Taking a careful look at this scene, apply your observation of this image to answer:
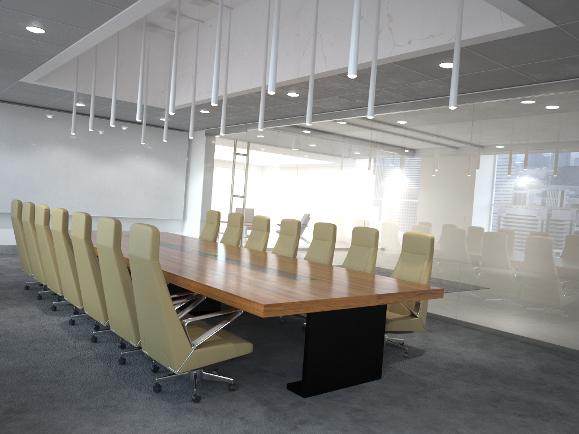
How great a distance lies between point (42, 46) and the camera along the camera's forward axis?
6699mm

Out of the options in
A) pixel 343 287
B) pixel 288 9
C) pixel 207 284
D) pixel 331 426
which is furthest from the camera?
pixel 288 9

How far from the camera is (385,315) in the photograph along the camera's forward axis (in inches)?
192

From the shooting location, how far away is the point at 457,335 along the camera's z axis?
692 centimetres

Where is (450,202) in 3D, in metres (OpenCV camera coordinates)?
(2.49, -0.22, 7.76)

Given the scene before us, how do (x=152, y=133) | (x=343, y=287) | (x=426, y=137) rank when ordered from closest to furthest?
1. (x=343, y=287)
2. (x=426, y=137)
3. (x=152, y=133)

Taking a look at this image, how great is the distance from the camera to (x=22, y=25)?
231 inches

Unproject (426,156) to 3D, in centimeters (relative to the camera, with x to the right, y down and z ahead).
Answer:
(222, -98, 813)

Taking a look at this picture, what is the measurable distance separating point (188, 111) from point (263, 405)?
26.9ft

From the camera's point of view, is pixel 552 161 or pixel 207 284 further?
pixel 552 161

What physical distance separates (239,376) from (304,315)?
2.32 meters

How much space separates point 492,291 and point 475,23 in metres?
3.80

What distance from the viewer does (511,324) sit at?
694 cm

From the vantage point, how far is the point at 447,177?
7.82 m

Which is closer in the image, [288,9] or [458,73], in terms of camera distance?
[458,73]

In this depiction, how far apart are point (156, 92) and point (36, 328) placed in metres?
6.05

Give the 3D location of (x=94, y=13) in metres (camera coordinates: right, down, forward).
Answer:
(-2.06, -2.15, 5.29)

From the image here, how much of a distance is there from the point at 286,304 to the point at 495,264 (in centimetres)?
445

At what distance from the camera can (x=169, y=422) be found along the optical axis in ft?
11.9

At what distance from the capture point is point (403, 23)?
19.2 ft

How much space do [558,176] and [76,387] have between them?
240 inches

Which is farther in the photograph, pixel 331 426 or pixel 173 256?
pixel 173 256

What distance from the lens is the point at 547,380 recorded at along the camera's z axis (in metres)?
5.25
